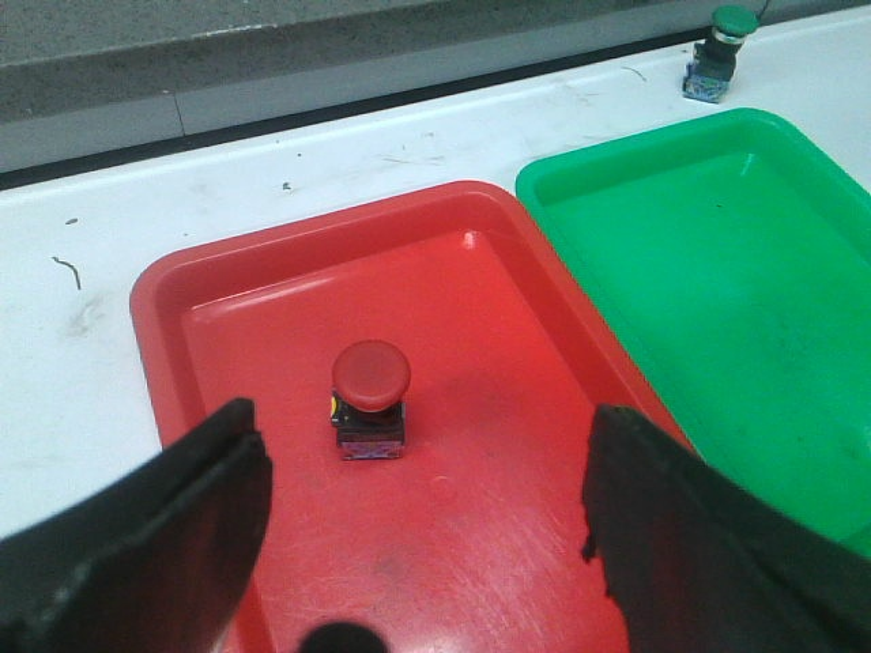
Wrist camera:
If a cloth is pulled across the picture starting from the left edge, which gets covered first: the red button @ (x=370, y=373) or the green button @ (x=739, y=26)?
The red button.

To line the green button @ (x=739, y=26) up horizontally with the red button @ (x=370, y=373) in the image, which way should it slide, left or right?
Left.

